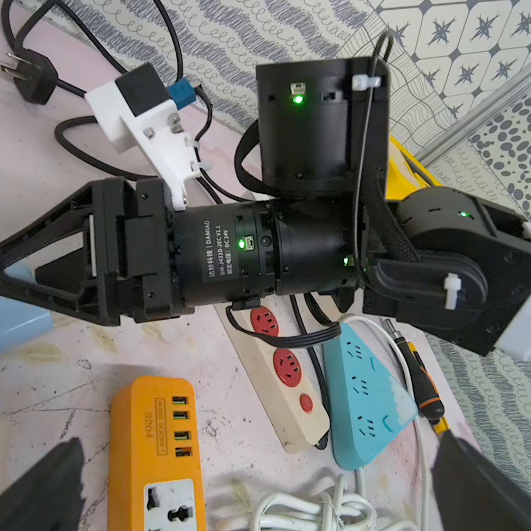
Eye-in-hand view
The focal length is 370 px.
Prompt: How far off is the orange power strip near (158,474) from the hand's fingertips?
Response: The fingertips are 6.4 in from the orange power strip near (158,474).

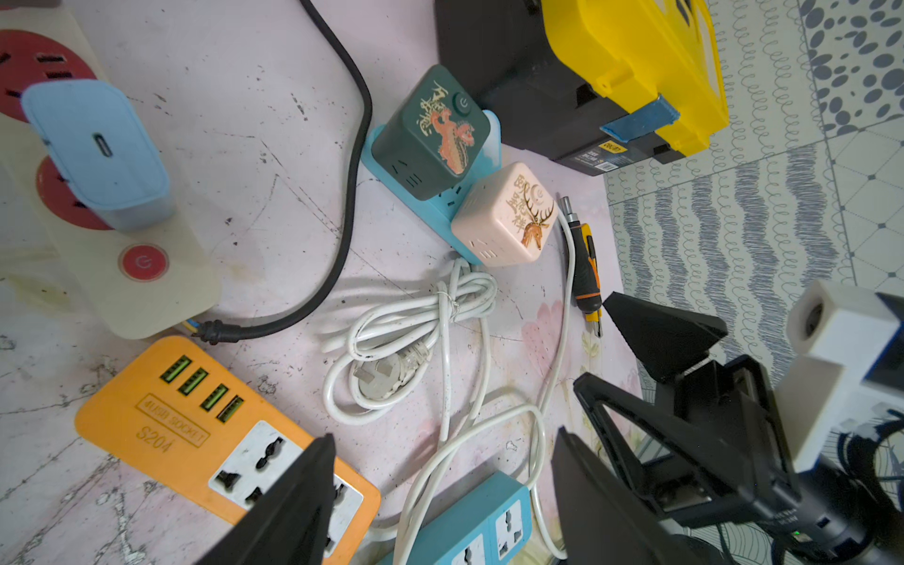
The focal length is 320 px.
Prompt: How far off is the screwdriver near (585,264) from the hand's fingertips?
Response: The fingertips are 15.3 in from the screwdriver near (585,264).

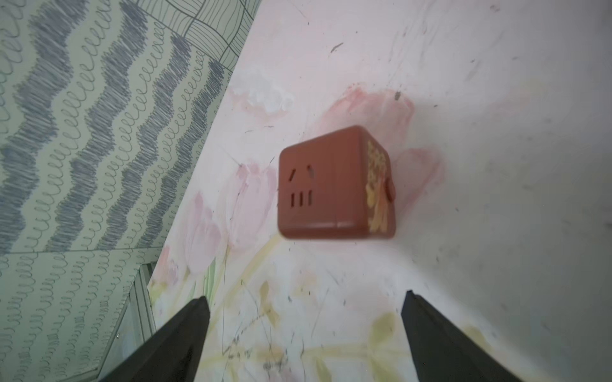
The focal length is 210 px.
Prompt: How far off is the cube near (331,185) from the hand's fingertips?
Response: The fingertips are 2.2 in from the cube near (331,185).

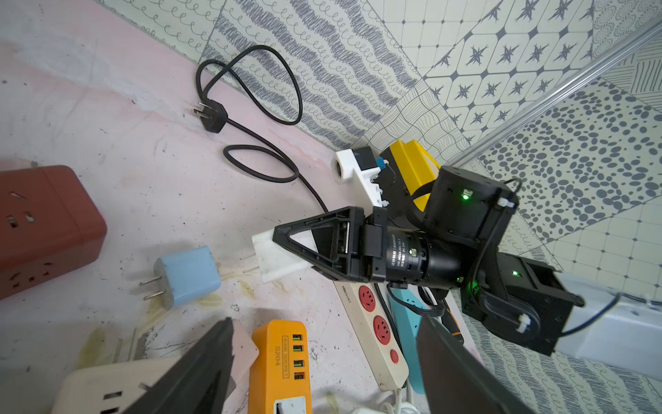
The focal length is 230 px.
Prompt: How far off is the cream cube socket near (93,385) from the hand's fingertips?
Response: The fingertips are 5.1 in from the cream cube socket near (93,385).

